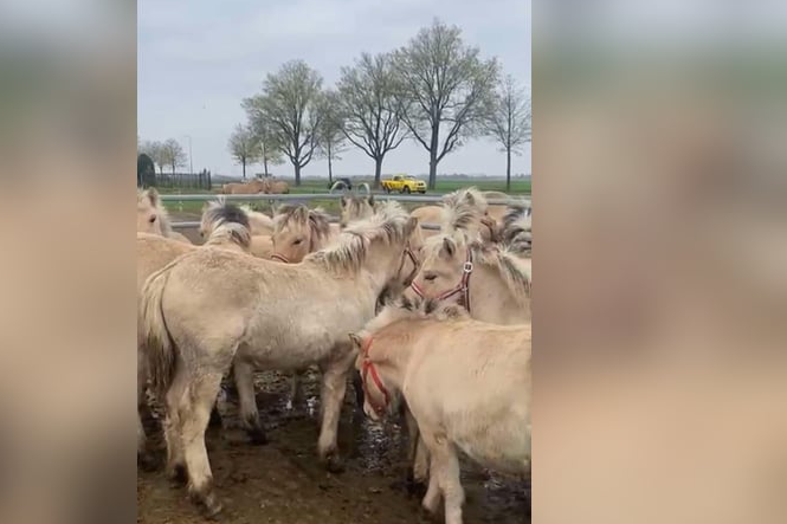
- Tell me the distance from the camera to the white horse at (263,329). (Unit: meters)
- 3.90m.
